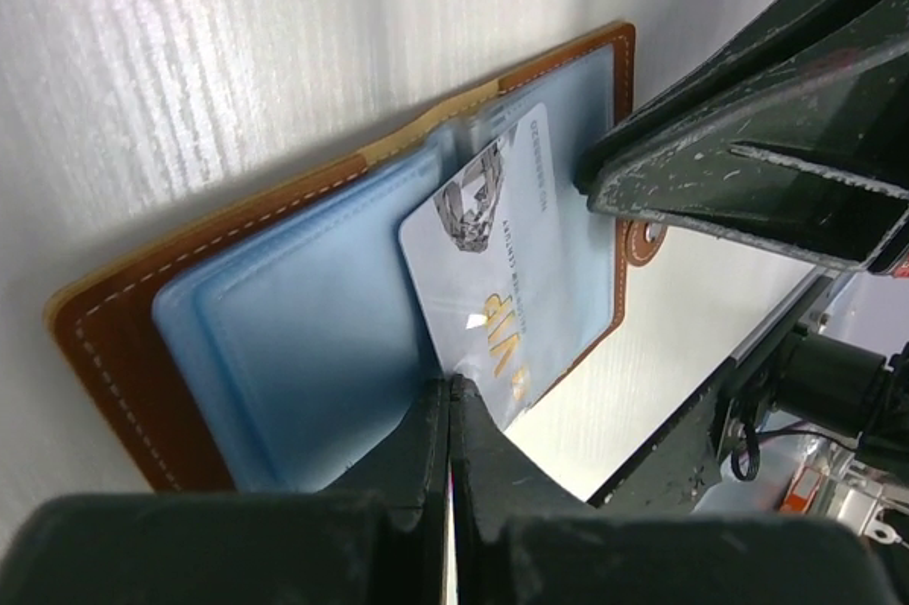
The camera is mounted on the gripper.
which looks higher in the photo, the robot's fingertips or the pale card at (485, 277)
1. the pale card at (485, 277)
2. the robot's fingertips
1.
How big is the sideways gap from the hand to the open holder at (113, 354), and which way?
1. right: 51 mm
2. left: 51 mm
2.
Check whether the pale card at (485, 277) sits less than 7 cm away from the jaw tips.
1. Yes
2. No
1.
